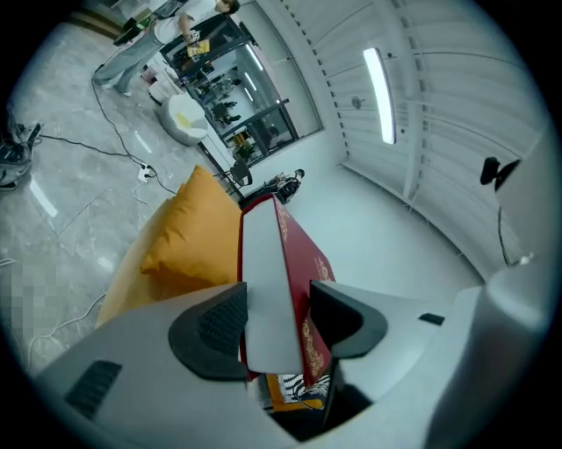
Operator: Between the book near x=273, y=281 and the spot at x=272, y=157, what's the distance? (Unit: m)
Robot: That's roughly 2.99 meters.
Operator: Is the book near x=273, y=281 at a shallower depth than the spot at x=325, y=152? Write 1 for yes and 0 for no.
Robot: 1
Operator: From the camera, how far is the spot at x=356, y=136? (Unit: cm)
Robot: Maybe 219 centimeters.
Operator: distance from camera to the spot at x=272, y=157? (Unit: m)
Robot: It's roughly 2.72 meters from the lens.
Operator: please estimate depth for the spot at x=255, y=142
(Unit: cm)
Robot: 275 centimeters, roughly.
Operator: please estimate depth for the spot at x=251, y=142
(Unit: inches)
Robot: It's about 108 inches away.
